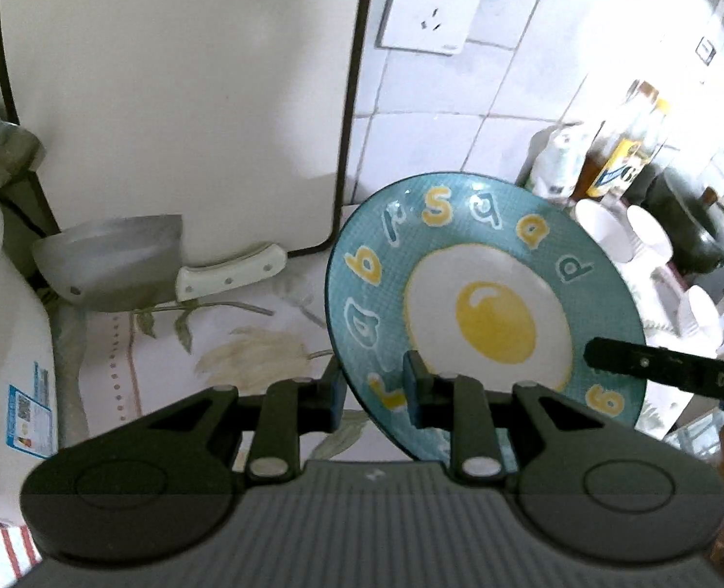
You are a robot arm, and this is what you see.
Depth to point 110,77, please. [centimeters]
16.3 centimeters
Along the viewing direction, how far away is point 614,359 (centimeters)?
16.5 centimeters
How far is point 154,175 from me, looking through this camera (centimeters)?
23.7 centimeters
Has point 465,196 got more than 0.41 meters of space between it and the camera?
nope
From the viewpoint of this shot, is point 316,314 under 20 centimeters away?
nope
